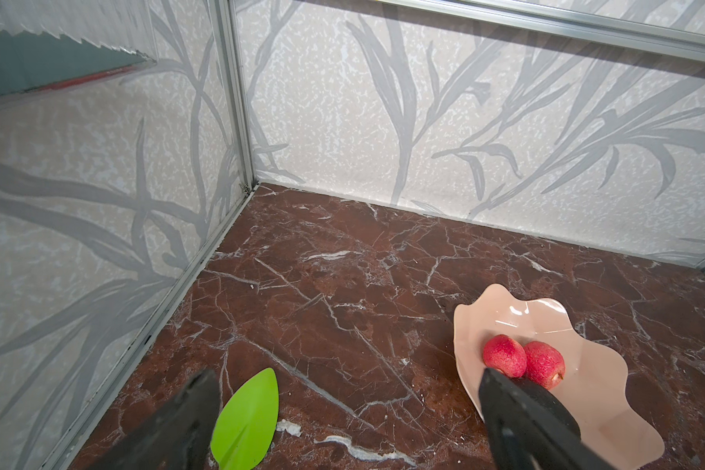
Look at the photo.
**Question:** Estimate the distance between the fingertips and the marble at <330, 288>. Roughly is fine.
**Answer:** 39 cm

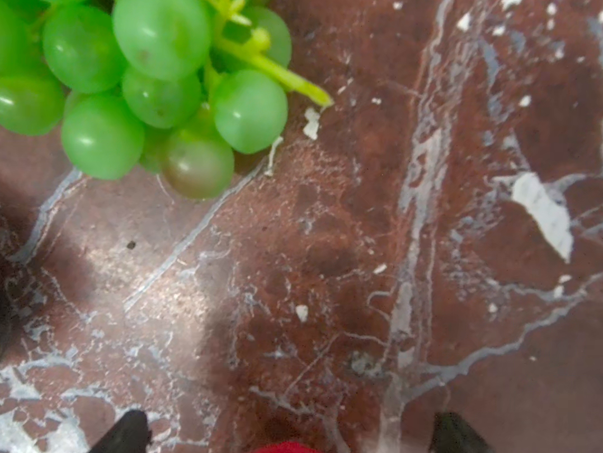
**Question:** Estimate the distance between the fingertips and the marble. Roughly is fine.
**Answer:** 13 cm

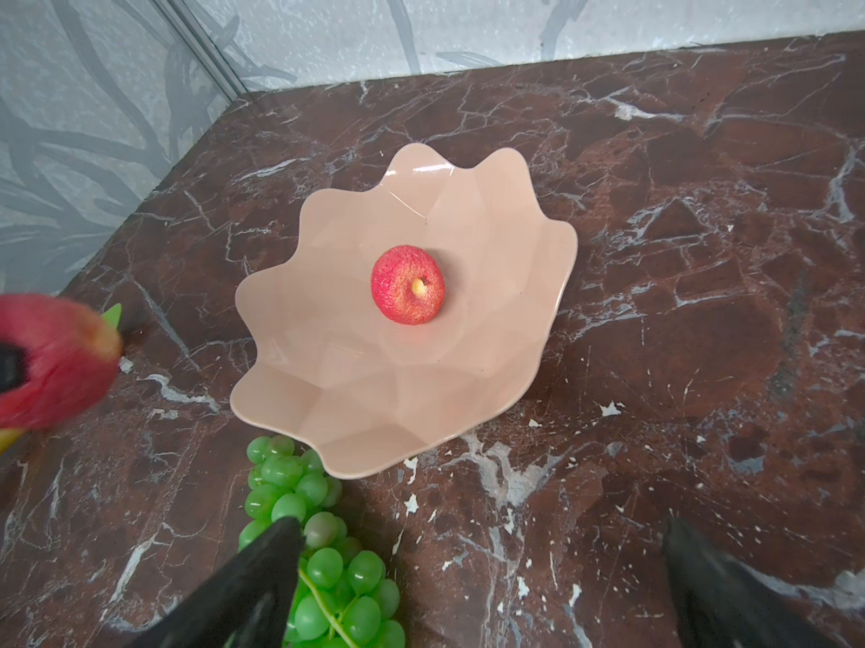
**Question:** Estimate the distance between the fingertips and the fruit bowl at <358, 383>. Roughly is fine.
**Answer:** 20 cm

